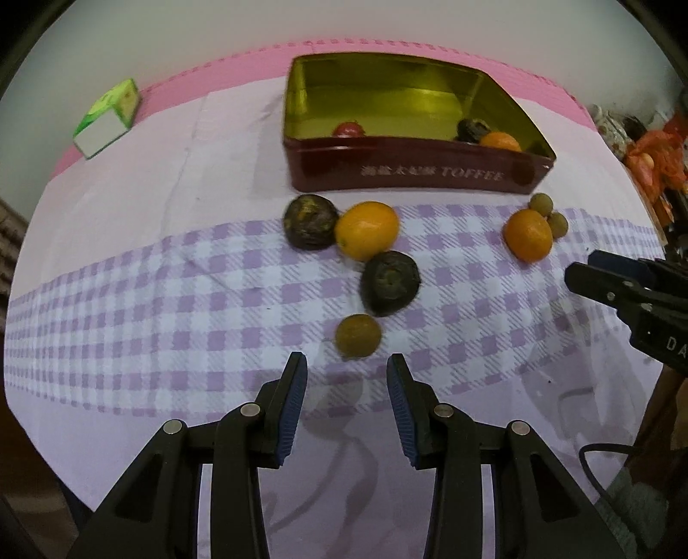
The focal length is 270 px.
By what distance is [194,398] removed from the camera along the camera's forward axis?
0.460 feet

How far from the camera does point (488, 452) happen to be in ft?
0.198

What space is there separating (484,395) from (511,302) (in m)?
0.070

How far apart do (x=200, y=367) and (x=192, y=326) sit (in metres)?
0.029

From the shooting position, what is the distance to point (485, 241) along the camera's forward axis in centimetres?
18.2

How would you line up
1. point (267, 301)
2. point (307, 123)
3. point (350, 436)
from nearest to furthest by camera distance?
point (350, 436) → point (267, 301) → point (307, 123)

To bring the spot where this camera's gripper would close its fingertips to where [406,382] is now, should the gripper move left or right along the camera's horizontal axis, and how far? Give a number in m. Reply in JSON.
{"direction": "right", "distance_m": 0.023}

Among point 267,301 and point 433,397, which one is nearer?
point 433,397

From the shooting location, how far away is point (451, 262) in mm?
176

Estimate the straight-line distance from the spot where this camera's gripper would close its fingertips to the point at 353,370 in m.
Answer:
0.025

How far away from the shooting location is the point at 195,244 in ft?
0.573

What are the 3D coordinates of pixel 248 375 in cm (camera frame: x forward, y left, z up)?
(14.8, 5.9, -5.1)

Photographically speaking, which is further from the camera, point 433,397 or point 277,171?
point 277,171

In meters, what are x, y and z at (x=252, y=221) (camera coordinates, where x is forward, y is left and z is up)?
(0.182, 0.069, 0.052)

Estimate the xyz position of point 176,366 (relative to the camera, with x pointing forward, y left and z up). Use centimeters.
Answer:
(14.6, 11.3, -5.0)

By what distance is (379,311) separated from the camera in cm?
15.6

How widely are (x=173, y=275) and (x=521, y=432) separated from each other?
21.8 centimetres

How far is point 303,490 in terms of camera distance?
0.126 m

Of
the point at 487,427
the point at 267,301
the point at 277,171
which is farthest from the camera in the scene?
the point at 277,171

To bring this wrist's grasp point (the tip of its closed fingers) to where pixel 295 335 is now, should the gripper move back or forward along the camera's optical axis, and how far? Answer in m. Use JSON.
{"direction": "forward", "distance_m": 0.027}

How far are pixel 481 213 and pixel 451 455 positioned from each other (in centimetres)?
19.2

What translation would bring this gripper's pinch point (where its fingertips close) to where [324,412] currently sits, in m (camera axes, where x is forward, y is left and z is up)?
(0.013, 0.012, -0.036)

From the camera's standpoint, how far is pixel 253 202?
18.8cm

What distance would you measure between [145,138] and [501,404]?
0.469m

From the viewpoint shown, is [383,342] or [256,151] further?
[256,151]

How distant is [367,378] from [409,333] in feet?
0.124

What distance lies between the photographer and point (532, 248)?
15.8 cm
